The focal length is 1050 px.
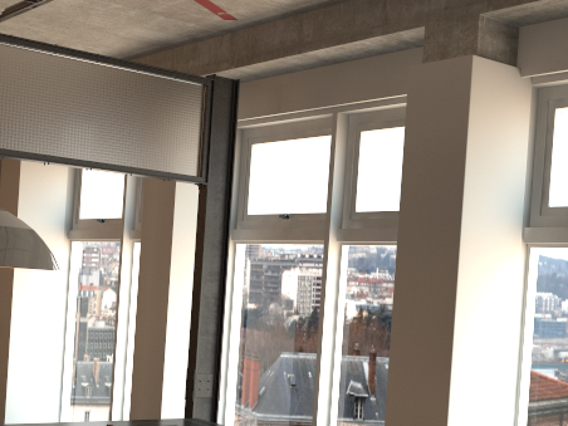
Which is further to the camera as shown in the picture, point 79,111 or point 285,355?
point 285,355

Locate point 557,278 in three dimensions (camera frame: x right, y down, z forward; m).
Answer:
(1.30, 0.30, 4.85)

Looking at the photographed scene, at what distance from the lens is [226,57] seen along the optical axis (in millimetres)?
6821

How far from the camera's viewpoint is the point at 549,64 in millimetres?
4816

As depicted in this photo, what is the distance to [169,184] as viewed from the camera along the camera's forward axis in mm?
7204

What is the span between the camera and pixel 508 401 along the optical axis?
4.90 metres

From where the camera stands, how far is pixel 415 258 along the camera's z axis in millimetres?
4999

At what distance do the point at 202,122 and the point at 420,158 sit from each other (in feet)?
5.66

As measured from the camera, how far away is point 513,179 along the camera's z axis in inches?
194

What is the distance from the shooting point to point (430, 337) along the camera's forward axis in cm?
485

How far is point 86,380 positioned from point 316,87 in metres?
4.02

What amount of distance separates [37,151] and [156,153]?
2.17 feet

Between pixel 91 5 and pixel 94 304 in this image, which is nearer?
pixel 91 5

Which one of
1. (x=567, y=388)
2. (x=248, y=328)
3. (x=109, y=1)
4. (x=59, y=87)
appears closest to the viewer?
(x=567, y=388)

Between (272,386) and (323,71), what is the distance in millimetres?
2042

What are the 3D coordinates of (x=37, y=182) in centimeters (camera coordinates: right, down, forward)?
(-204, -23, 956)

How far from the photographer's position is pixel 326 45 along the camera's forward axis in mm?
5909

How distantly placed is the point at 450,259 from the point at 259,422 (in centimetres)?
262

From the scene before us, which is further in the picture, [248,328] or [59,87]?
[248,328]

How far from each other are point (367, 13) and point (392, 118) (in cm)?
69

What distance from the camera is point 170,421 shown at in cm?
549

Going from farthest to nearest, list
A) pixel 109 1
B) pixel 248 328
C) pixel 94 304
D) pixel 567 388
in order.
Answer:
pixel 94 304
pixel 248 328
pixel 109 1
pixel 567 388

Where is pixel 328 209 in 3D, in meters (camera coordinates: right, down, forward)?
(0.28, -0.02, 6.35)
